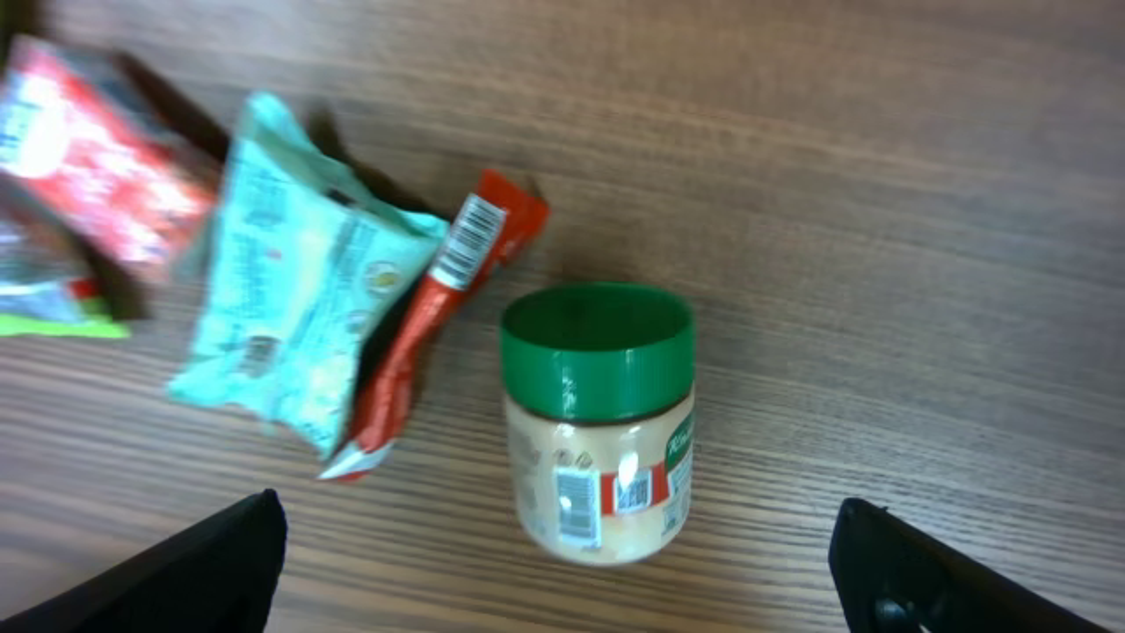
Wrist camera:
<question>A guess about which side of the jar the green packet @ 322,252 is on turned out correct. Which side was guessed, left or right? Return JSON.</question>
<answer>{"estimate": "left"}</answer>
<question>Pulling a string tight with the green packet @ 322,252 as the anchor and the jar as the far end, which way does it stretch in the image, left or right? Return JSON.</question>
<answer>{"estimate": "right"}</answer>
